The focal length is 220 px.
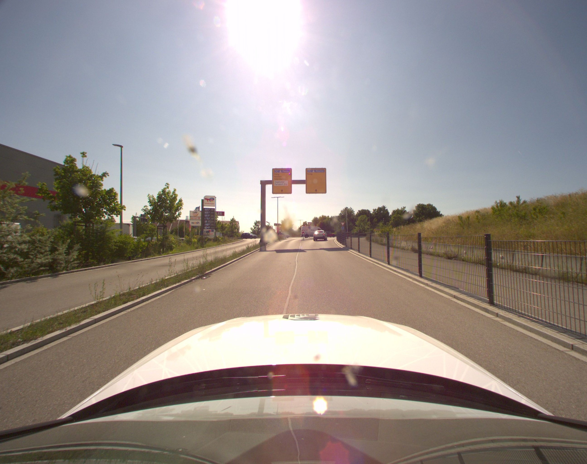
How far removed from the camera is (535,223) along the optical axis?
14202 millimetres

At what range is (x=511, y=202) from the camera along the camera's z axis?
69.7 feet

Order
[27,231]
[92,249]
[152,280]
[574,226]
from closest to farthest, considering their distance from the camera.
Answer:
[152,280] → [27,231] → [92,249] → [574,226]

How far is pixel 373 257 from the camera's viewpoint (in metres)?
11.5

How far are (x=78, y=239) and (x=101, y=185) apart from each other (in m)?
2.78

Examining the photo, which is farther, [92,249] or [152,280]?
[92,249]

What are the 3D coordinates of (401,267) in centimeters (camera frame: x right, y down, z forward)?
(398, 138, 840)

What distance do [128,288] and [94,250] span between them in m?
6.22

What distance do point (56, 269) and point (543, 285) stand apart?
1623 cm

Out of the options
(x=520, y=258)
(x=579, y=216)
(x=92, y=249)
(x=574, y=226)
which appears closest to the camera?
(x=520, y=258)

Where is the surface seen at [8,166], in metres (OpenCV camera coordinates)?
(-25.58, -5.60, 19.40)

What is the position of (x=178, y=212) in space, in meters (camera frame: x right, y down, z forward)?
(-10.15, -1.50, 18.68)

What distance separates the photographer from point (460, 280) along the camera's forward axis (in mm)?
6596

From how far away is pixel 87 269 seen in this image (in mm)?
8806

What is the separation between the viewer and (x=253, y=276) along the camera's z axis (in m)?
7.77

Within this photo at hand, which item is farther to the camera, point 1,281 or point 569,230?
point 569,230

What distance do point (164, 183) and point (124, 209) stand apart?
6.81 metres

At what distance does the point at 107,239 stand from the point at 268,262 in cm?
784

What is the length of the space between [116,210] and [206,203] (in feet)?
53.5

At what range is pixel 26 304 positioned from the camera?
4.79m

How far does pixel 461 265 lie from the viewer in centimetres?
942

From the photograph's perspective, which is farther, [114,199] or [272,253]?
[272,253]

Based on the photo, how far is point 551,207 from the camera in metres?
14.6
